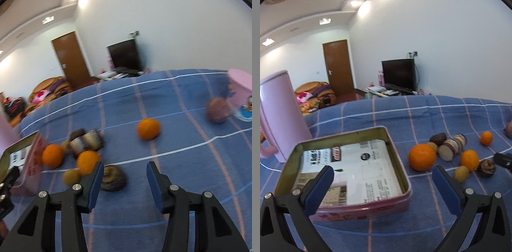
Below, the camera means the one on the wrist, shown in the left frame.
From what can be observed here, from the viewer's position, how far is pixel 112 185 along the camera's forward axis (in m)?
0.13

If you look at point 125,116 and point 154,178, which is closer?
point 154,178

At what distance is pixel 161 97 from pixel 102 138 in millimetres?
153

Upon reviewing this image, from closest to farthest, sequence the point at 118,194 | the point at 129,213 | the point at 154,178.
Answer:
the point at 154,178 < the point at 129,213 < the point at 118,194

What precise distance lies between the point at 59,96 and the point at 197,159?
3280 mm

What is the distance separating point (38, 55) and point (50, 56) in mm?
443

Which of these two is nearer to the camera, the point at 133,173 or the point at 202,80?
the point at 133,173

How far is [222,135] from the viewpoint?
15.0 cm

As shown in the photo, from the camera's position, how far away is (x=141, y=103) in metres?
0.26

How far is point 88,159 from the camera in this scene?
0.15 meters

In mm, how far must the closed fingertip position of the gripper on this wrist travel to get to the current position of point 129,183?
33

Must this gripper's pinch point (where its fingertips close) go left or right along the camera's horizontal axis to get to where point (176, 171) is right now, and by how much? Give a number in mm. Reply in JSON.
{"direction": "right", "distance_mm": 67}

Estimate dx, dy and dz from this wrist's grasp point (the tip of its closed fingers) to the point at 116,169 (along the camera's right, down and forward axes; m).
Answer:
(-0.011, 0.009, 0.014)

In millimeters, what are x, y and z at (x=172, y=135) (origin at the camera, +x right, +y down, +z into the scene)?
(76, 14, 186)

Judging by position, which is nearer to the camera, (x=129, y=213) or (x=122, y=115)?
(x=129, y=213)

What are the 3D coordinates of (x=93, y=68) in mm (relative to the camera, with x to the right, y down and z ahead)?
(-1057, -1892, 3474)

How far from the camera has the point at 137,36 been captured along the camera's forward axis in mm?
1220

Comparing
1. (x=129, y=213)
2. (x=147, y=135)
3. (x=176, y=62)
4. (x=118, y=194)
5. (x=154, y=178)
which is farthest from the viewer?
(x=176, y=62)

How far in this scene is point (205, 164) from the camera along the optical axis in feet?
0.42

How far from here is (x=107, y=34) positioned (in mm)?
1758

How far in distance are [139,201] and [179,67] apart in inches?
49.10

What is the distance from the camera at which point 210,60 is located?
68.2cm

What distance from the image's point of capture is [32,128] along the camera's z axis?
31.6 centimetres

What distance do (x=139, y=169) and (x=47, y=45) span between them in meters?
4.51

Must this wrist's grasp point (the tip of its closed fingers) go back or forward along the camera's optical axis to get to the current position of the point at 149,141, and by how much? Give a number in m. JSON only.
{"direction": "forward", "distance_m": 0.062}

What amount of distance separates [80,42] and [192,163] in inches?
177.43

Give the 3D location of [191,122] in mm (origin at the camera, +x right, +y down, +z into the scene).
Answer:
(121, -8, 196)
